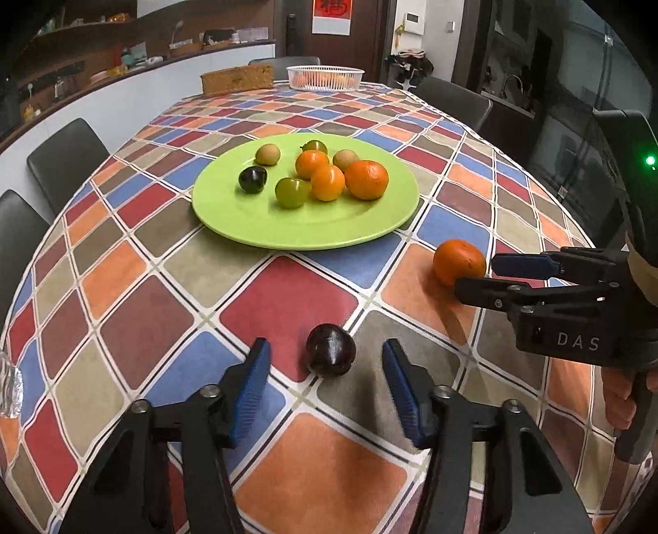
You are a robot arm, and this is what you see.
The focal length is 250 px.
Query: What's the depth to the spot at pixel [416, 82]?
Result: 1.505 meters
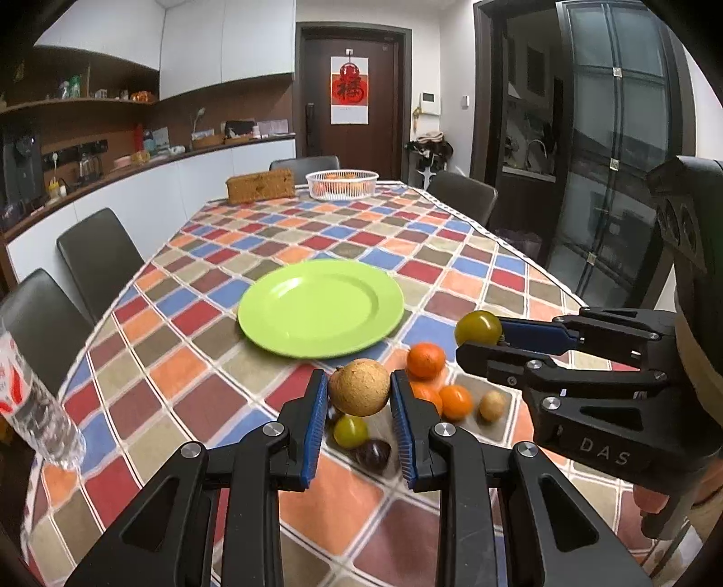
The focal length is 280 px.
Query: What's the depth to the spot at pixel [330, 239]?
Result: 0.588 meters
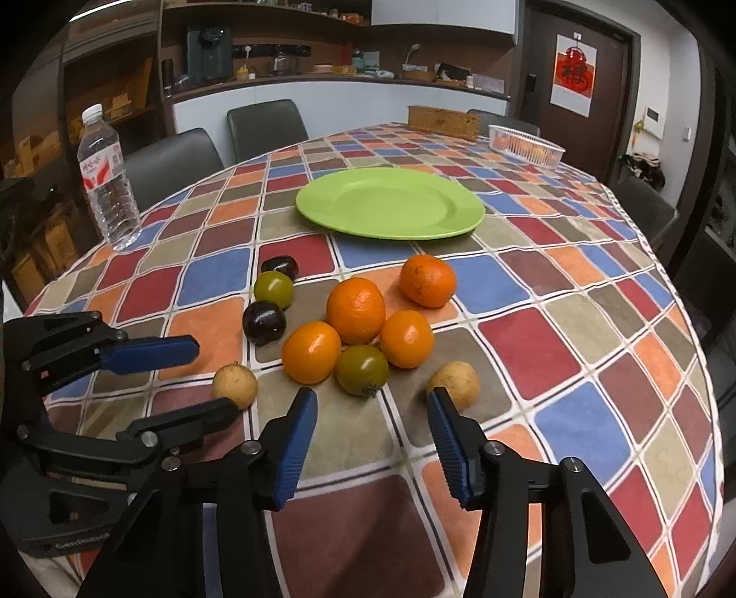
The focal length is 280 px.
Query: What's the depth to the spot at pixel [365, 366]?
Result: 0.142 meters
